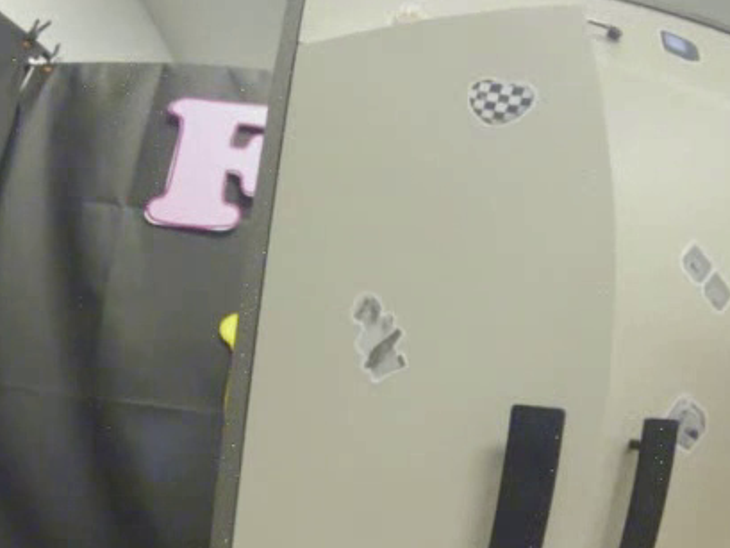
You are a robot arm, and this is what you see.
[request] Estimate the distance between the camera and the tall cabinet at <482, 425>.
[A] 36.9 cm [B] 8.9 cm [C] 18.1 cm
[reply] A
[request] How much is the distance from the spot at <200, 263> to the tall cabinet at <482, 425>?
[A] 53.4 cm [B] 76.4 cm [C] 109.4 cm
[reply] B
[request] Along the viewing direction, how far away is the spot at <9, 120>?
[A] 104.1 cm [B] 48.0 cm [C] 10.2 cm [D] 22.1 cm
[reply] A
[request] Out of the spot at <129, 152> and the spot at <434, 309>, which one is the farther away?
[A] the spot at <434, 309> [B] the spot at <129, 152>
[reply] B
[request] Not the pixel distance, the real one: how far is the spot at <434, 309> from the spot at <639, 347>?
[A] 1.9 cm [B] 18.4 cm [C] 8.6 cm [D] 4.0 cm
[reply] B
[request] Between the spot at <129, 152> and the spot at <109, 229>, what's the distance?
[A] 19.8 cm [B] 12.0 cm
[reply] A
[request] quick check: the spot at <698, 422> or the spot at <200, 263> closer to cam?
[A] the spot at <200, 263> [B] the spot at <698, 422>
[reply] B
